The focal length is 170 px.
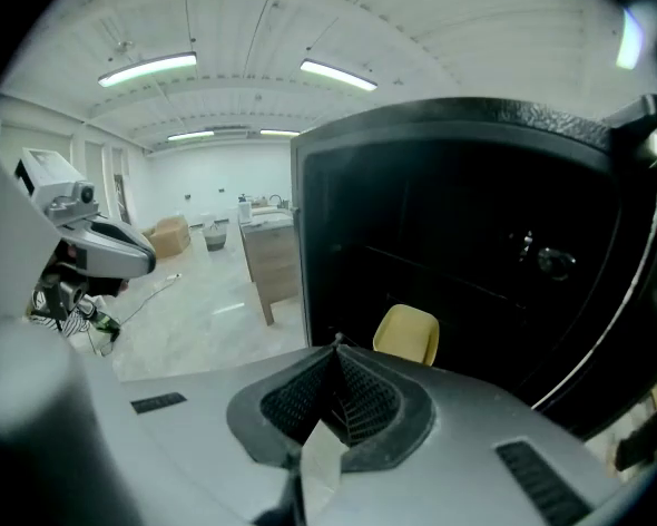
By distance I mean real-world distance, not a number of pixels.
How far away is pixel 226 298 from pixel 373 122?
1.853 meters

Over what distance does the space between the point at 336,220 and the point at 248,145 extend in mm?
5819

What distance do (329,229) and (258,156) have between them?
574.8 centimetres

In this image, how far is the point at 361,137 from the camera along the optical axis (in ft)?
0.455

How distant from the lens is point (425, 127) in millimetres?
95

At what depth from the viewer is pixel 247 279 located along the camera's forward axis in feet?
6.156

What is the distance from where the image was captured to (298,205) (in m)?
0.249

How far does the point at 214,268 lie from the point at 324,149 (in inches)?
100.10

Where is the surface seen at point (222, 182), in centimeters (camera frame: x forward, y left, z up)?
(435.1, 321.8, 242.9)

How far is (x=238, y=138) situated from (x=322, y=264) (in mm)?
5856

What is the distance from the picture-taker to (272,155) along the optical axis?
4653 mm

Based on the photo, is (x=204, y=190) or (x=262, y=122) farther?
(x=204, y=190)

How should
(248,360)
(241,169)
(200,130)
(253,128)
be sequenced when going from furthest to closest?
(241,169), (253,128), (200,130), (248,360)

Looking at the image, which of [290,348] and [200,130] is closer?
[290,348]

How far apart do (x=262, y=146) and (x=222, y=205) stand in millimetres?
2194

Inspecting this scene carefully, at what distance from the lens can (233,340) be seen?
43.28 inches

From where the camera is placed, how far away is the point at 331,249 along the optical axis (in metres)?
0.294

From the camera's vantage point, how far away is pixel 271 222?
1110 millimetres

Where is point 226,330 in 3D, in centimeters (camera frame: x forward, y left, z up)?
(118.3, 81.7, -53.5)

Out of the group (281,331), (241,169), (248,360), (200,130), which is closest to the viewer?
(248,360)

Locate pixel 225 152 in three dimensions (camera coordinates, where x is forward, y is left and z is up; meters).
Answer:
(4.050, 3.073, 3.275)

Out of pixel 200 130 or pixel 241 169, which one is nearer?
pixel 200 130

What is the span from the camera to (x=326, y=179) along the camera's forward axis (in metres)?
0.237
